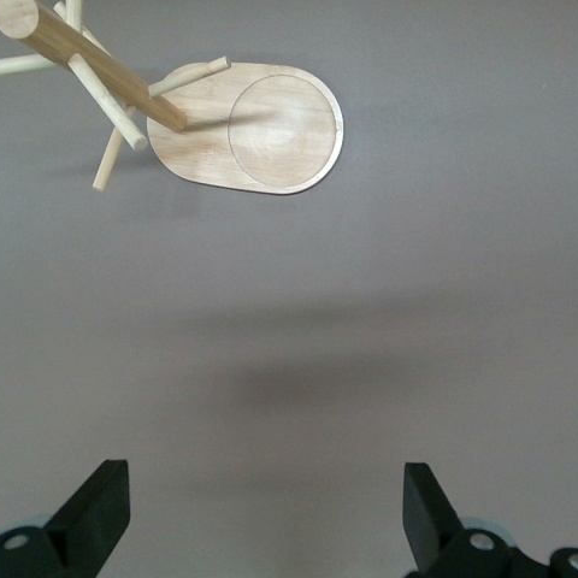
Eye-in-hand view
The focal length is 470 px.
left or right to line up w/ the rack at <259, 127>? left
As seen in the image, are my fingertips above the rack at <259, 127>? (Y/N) N
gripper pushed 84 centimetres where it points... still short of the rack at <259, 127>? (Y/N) N
